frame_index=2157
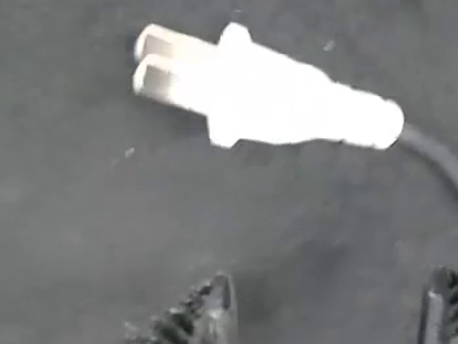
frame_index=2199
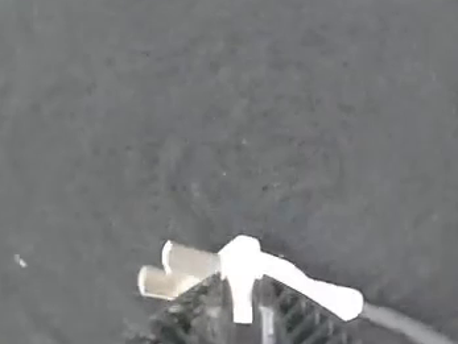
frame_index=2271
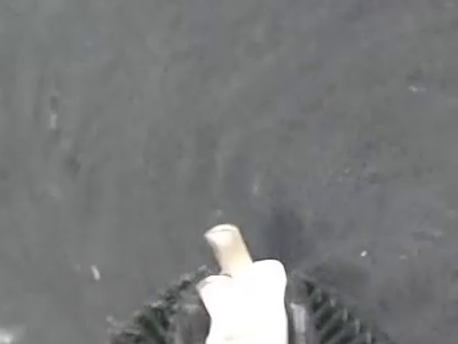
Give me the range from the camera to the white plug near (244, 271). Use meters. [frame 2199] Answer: 0.13 m from the camera.
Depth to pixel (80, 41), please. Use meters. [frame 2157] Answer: 0.12 m.
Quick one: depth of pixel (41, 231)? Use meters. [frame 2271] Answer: I'd say 0.14 m.
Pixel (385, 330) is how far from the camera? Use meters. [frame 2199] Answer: Close to 0.15 m.
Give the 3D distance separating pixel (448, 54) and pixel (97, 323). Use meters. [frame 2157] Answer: Approximately 0.10 m.
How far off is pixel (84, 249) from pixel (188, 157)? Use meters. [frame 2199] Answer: It comes to 0.03 m.
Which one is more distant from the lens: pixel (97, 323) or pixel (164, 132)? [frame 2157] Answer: Pixel (97, 323) is the farther one.
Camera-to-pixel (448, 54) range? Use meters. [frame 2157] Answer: Close to 0.12 m.
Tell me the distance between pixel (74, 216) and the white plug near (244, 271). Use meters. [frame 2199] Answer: Best guess: 0.04 m.
